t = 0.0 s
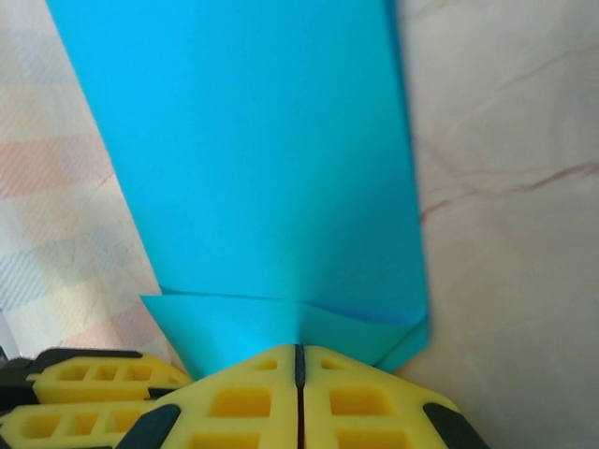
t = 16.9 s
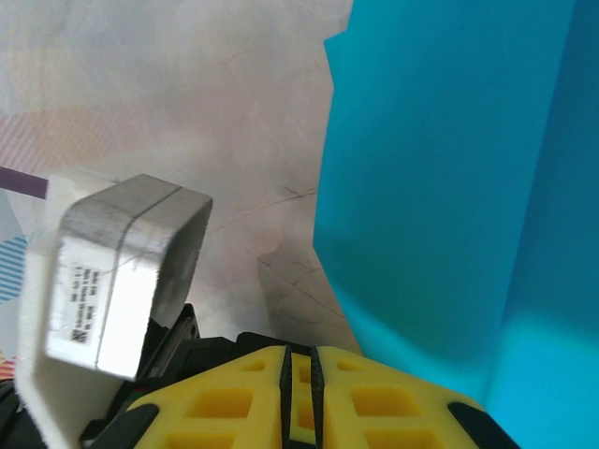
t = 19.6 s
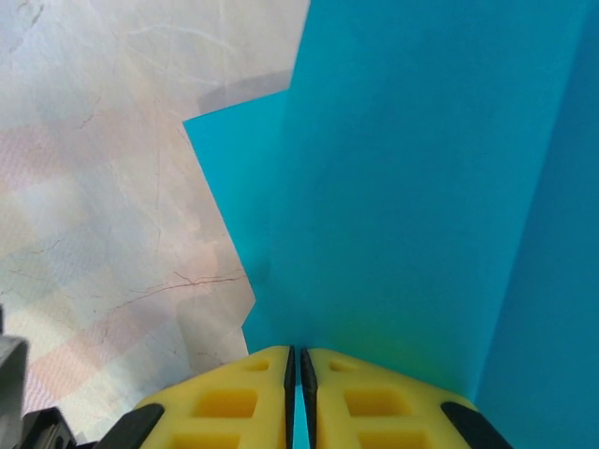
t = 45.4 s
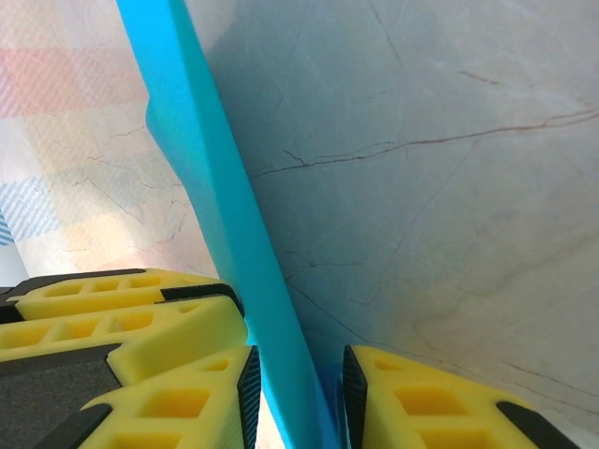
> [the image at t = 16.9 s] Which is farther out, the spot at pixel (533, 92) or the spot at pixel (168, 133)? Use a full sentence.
Comparing the spot at pixel (168, 133) and the spot at pixel (533, 92), the more distant object is the spot at pixel (168, 133).
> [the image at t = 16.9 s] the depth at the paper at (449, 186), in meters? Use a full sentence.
The picture puts the paper at (449, 186) at a depth of 0.091 meters.
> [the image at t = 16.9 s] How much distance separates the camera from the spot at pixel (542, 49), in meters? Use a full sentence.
The spot at pixel (542, 49) lies at roughly 0.070 meters from the camera.
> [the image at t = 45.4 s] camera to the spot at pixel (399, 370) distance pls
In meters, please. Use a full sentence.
The depth at the spot at pixel (399, 370) is 0.074 meters.
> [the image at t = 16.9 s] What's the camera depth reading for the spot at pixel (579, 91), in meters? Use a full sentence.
The picture puts the spot at pixel (579, 91) at a depth of 0.068 meters.
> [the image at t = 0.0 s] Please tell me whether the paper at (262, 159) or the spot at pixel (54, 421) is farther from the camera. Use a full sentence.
Checking the paper at (262, 159) against the spot at pixel (54, 421), the farther from the camera turns out to be the spot at pixel (54, 421).
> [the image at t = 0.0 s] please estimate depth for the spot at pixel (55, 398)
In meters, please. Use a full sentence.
The spot at pixel (55, 398) is at a depth of 0.132 meters.
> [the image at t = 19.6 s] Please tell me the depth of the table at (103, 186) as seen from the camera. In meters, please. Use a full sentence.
The distance from the camera to the table at (103, 186) comes out to 0.110 meters.
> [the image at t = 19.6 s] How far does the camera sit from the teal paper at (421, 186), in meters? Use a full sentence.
The distance from the camera to the teal paper at (421, 186) is 0.059 meters.
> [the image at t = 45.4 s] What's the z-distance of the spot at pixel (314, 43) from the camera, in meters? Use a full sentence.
The range from the camera to the spot at pixel (314, 43) is 0.080 meters.
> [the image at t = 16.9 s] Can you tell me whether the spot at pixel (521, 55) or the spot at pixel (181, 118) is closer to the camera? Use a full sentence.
Of the spot at pixel (181, 118) and the spot at pixel (521, 55), the one nearer the lens is the spot at pixel (521, 55).
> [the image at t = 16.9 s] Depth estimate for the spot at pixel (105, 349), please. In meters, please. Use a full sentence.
The camera sees the spot at pixel (105, 349) at a depth of 0.083 meters.
